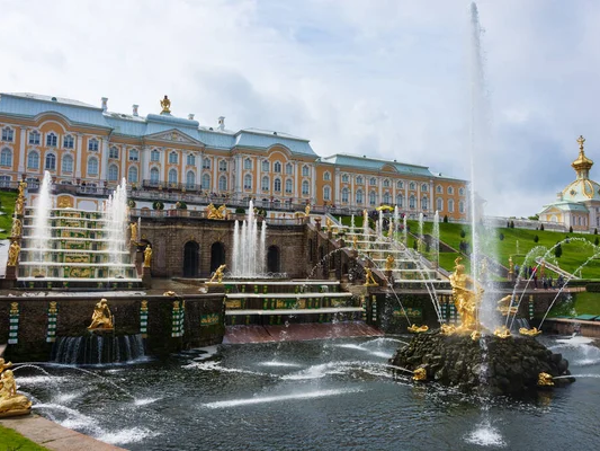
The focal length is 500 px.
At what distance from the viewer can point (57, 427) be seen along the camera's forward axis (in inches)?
349

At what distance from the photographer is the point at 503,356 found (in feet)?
48.1

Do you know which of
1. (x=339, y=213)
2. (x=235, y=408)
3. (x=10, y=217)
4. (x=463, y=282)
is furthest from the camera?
(x=339, y=213)

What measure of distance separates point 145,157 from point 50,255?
37.9 m

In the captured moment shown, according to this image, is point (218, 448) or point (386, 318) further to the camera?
point (386, 318)

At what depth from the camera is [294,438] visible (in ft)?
33.9

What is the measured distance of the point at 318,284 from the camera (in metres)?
28.6

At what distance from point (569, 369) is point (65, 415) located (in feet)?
52.5

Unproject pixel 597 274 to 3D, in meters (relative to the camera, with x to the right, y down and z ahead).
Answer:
(25.66, 4.23, 42.44)

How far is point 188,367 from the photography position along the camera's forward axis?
1674 centimetres

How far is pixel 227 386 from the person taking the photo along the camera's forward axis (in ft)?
47.1

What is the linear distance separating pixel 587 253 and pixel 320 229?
3296cm

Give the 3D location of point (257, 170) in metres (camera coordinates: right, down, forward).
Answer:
(-5.97, -7.63, 69.49)

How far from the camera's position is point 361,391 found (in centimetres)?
1402

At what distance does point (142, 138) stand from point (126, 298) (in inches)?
1970

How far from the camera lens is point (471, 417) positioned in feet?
38.9

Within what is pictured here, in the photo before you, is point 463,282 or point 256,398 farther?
point 463,282

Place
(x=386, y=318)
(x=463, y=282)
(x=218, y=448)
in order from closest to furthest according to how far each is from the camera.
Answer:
(x=218, y=448)
(x=463, y=282)
(x=386, y=318)

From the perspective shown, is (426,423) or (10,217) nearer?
(426,423)

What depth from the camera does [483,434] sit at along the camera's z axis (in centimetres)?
1069

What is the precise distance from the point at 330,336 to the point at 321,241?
1574 cm

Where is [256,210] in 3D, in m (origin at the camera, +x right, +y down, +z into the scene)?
(-4.55, -1.58, 51.68)

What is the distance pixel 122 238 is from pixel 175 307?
17342mm
